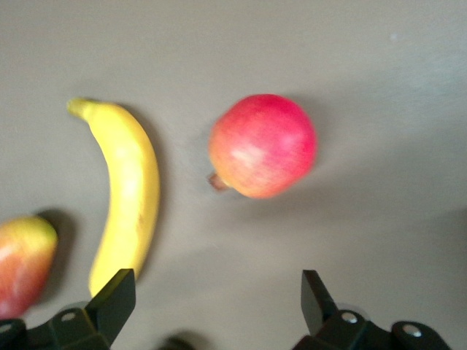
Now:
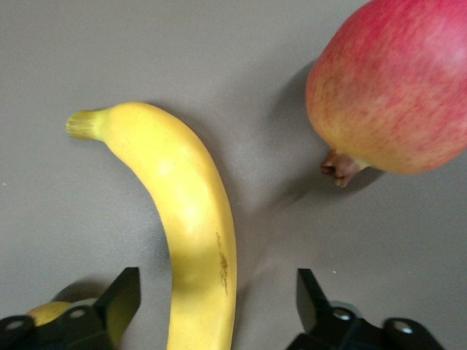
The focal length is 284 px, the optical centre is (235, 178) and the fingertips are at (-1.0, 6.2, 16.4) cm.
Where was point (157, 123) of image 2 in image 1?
[123, 124]
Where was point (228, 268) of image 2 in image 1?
[143, 223]
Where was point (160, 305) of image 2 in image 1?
[97, 234]
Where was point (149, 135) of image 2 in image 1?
[115, 130]
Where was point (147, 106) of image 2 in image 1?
[121, 110]
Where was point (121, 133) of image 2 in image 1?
[98, 122]
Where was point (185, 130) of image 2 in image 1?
[139, 133]
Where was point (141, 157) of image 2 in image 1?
[106, 142]
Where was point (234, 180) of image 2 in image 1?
[168, 169]
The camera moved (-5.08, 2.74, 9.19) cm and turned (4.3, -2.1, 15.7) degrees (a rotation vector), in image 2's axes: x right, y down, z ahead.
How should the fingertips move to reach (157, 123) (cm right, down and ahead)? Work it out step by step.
In image 1: (123, 124)
Lens distortion: small
Without the rotation = (123, 124) rotated by (-4.3, 2.1, -15.7) degrees = (128, 176)
Shift in y = 176 − 123 = 53 px
Pixels from centre = 176 − 178 = -2 px
Depth = (focal length × move down − pixels from centre × move ahead) ÷ shift = (284 × 2.74 − (-2) × 9.19) ÷ 53 = (778.16 − (-18.38)) ÷ 53 = 796.54 ÷ 53 = 15.0 cm
Right of the camera = (x − centre x) × depth ÷ focal length = (157 − 235) × 15.0 ÷ 284 = -4.1 cm
Down from the camera = (y − centre y) × depth ÷ focal length = (123 − 178) × 15.0 ÷ 284 = -2.9 cm
From the fingertips = (right, down, depth) − fingertips = (-4.1, -2.9, 15.0) − (-1.0, 6.2, 16.4) = (-3.1, -9.1, -1.4) cm
Between the fingers? no
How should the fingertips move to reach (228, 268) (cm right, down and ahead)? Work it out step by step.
In image 1: (143, 223)
Lens distortion: small
Without the rotation = (143, 223) rotated by (-4.3, 2.1, -15.7) degrees = (171, 266)
Shift in x = 171 − 228 = -57 px
Pixels from centre = 171 − 235 = -64 px
Depth = (focal length × move right − pixels from centre × move ahead) ÷ shift = (284 × (-5.08) − (-64) × 9.19) ÷ (-57) = (-1442.72 − (-588.16)) ÷ (-57) = -854.56 ÷ (-57) = 15.0 cm
Right of the camera = (x − centre x) × depth ÷ focal length = (228 − 235) × 15.0 ÷ 284 = -0.4 cm
Down from the camera = (y − centre y) × depth ÷ focal length = (268 − 178) × 15.0 ÷ 284 = 4.8 cm
From the fingertips = (right, down, depth) − fingertips = (-0.4, 4.8, 15.0) − (-1.0, 6.2, 16.4) = (0.6, -1.4, -1.4) cm
Between the fingers? maybe
